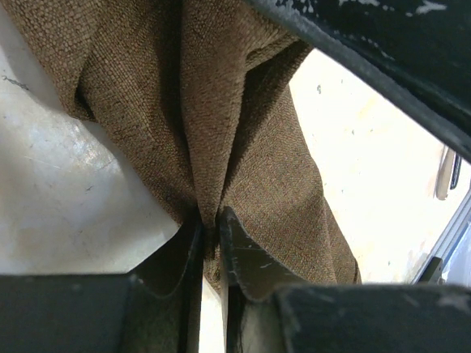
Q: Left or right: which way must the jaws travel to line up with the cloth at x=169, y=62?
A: I'm going with left.
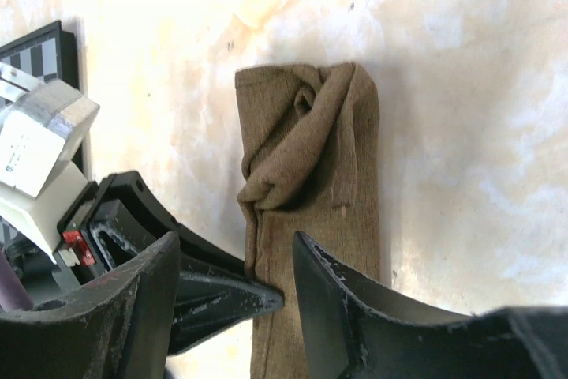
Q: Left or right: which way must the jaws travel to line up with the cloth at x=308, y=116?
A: I'm going with right.
